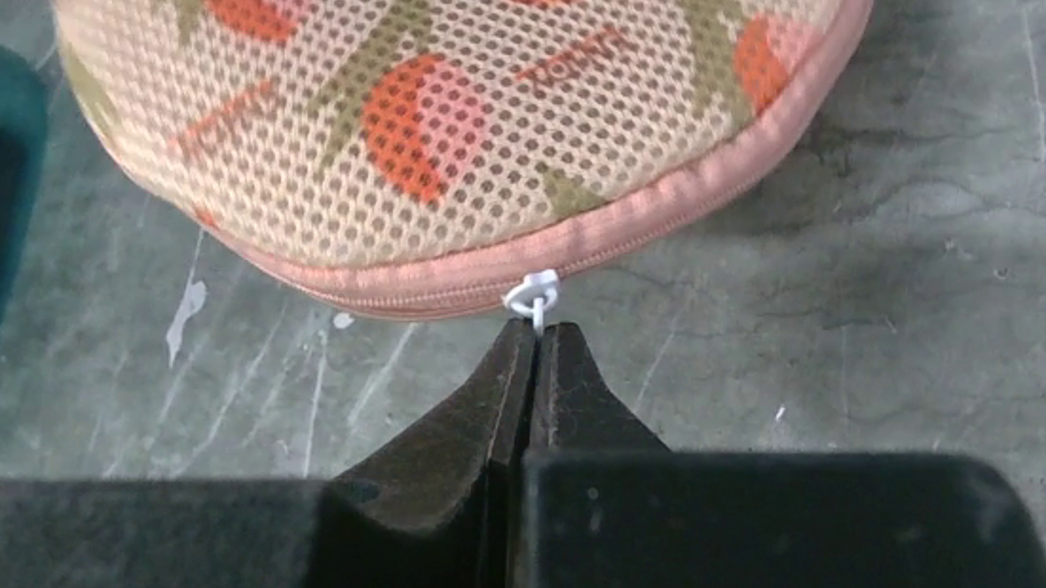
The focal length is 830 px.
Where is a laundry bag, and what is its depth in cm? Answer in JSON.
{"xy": [464, 12], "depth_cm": 16.1}
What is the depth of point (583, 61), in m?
0.154
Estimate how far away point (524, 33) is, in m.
0.157
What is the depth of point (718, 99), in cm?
15.0
